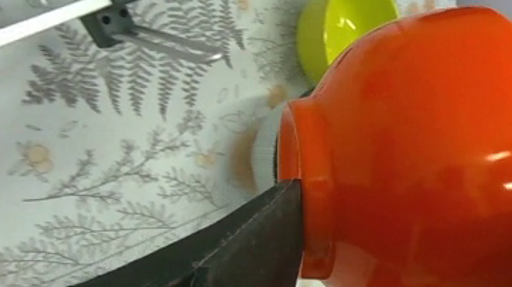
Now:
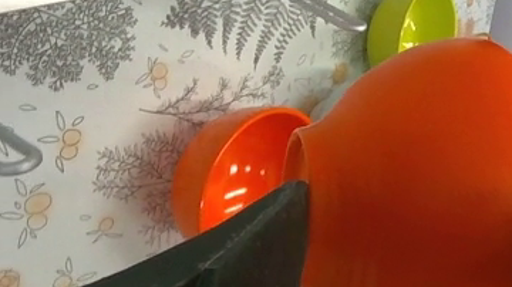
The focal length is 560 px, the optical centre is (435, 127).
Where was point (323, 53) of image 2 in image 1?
[248, 81]
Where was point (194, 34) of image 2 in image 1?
[71, 104]
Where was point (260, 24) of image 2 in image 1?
[156, 71]
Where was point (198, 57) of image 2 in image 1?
[84, 126]
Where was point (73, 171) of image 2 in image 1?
out of view
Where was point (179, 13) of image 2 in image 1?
[43, 86]
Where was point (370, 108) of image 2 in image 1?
moved
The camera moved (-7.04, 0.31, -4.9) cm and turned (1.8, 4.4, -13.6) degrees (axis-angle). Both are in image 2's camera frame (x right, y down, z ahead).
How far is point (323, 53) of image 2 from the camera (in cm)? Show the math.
Match in image 1: (248, 81)
Lens distortion: small
Corrected for the turn = (248, 81) rotated by (-1.8, -4.4, 13.6) degrees = (215, 49)
Parallax in x = 215 - 323 = -108 px
Pixels from centre = 215 - 435 = -220 px
Depth = (focal length × move right - pixels from centre × move ahead) / parallax = (560 × (-7.04) - (-220) × (-4.9)) / (-108) = (-3942.4 - 1078) / (-108) = -5020.4 / (-108) = 46.5 cm
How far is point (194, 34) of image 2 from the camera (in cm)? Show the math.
Match in image 1: (71, 104)
Lens distortion: too large to triangulate
Depth ≈ 34.5 cm
